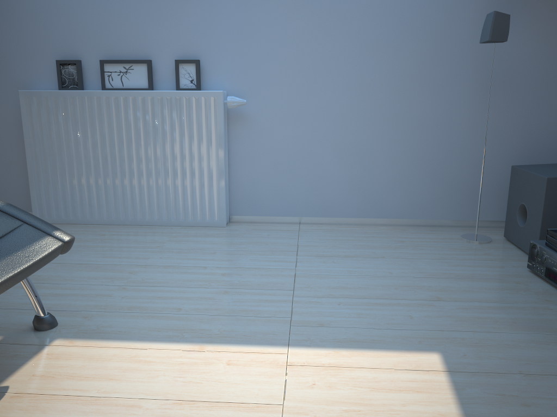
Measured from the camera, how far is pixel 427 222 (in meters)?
2.94

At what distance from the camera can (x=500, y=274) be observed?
7.00 feet

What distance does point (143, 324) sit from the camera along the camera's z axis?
5.42 ft

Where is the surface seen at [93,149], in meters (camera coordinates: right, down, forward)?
(-1.09, -0.35, 2.85)

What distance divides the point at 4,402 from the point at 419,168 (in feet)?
7.76

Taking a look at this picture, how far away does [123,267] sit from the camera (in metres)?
2.21

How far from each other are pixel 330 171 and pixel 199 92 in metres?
0.90

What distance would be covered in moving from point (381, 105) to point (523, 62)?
0.81 m

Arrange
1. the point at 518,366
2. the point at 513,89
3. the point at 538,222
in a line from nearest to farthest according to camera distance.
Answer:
1. the point at 518,366
2. the point at 538,222
3. the point at 513,89

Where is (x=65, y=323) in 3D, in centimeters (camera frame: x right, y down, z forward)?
(-73, 40, 165)

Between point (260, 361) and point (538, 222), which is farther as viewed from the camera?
point (538, 222)

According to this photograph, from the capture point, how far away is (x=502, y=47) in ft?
8.82

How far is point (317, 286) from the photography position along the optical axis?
1.99 meters

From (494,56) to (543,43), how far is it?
1.49ft

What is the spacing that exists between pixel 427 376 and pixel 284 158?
1.78 m

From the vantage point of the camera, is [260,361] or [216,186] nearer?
[260,361]

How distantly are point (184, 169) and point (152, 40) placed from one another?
0.77 metres

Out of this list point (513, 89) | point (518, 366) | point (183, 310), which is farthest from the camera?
point (513, 89)

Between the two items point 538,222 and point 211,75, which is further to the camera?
point 211,75

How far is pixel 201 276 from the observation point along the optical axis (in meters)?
2.10

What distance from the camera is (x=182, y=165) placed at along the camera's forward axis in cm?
283

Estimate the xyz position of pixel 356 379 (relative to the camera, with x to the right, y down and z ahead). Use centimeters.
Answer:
(22, 47, 133)

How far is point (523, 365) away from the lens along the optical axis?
141 centimetres
